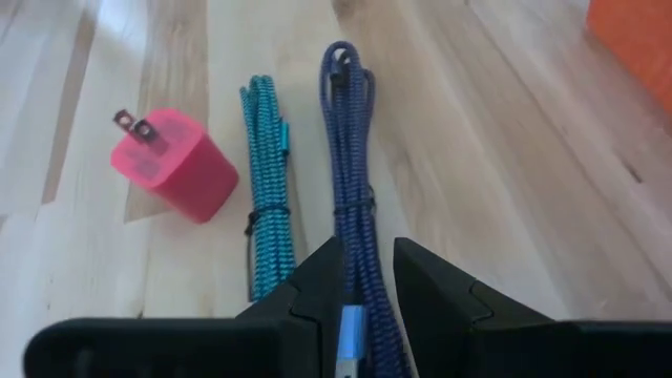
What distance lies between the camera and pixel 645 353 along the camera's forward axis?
36 mm

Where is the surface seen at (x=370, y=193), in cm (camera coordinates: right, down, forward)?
(1.5, 0.1, 14.7)

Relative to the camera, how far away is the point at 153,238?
16.2 centimetres

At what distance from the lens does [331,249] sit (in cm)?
9.5

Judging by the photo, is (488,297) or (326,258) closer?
(488,297)

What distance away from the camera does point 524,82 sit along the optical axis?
0.167m

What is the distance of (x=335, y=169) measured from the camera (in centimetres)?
15.2

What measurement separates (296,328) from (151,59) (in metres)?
0.246

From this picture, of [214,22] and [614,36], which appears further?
[214,22]

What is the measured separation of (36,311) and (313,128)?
154 mm

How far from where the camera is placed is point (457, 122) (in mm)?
163

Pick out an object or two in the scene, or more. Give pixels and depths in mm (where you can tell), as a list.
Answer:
- dark blue cable (355, 200)
- pink charger plug (174, 166): 131 mm
- teal cable (266, 180)

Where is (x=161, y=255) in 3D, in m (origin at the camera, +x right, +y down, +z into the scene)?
(-0.081, 0.030, 0.157)

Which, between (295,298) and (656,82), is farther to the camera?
(656,82)

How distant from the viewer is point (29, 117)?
0.222 m

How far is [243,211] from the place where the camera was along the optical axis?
0.526 feet

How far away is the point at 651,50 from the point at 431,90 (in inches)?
3.53
